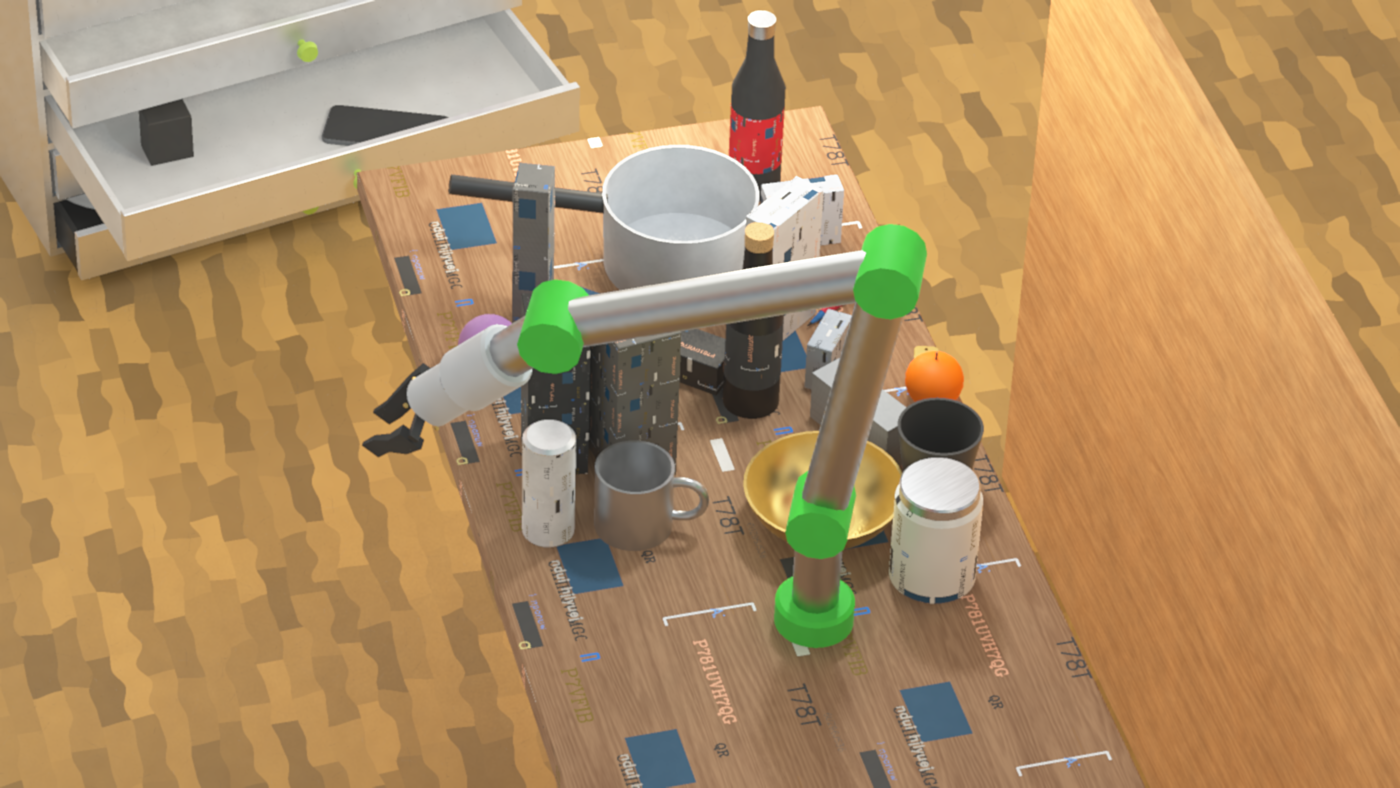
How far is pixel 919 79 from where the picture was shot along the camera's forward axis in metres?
6.074

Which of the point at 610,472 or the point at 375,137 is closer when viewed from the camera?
the point at 610,472

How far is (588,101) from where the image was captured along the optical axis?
19.728 ft

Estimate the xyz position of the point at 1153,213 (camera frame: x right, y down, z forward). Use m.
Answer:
(0.497, -0.198, 4.730)

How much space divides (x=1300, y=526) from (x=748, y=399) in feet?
1.934

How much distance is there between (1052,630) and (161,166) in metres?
1.714

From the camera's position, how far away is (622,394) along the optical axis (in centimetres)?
437.4

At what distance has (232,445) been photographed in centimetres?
545.4

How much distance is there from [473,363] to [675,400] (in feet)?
1.186

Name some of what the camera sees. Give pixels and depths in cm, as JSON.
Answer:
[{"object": "mug", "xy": [639, 496], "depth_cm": 434.4}, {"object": "can", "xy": [548, 483], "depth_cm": 432.9}]

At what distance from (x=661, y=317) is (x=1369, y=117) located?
2.254 metres

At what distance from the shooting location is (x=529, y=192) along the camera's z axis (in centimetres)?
452.2

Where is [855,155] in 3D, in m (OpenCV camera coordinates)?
(0.214, -0.328, 5.940)

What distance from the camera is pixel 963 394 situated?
219.32 inches

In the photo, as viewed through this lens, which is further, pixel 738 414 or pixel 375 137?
pixel 375 137

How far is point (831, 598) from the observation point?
14.030 ft

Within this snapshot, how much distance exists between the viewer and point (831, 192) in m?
4.724
